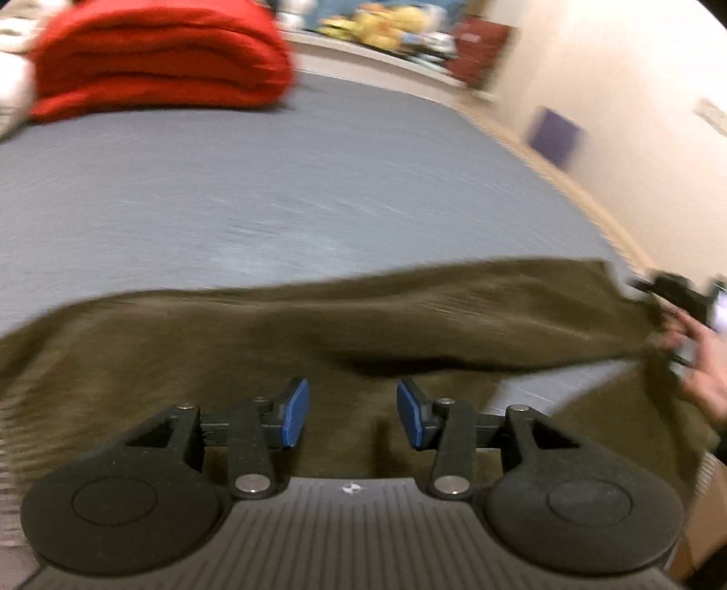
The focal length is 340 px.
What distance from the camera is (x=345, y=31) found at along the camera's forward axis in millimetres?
1075

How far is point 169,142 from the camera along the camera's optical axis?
413mm

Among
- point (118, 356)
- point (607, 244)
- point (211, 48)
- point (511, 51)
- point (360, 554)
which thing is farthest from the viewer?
point (511, 51)

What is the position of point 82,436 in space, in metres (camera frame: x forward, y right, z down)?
(0.129, -0.147, 0.072)

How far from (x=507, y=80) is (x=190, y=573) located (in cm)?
166.3

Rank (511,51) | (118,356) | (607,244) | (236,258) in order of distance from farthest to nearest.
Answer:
(511,51) > (607,244) > (236,258) > (118,356)

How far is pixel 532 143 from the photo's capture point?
3.657 ft

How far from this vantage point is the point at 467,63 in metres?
1.102

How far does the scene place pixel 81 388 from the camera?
0.141 m

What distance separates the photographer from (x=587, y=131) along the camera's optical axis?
3.329ft

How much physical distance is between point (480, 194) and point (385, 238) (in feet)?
1.001

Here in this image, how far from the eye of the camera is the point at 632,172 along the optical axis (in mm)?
881

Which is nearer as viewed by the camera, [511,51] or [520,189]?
[520,189]

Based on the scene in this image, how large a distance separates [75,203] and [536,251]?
0.640m

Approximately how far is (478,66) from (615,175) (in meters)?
0.696

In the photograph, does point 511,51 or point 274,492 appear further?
point 511,51

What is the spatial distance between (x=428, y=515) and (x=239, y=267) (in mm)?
265

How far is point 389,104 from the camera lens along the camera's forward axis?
899 mm

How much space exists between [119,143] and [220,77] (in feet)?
0.809

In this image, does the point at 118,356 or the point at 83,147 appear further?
the point at 83,147

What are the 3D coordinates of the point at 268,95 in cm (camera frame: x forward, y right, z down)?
(57.2, -17.1, -41.3)

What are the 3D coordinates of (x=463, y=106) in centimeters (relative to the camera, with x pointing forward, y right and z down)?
(121.9, 46.0, -83.8)

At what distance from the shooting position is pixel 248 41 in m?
0.455
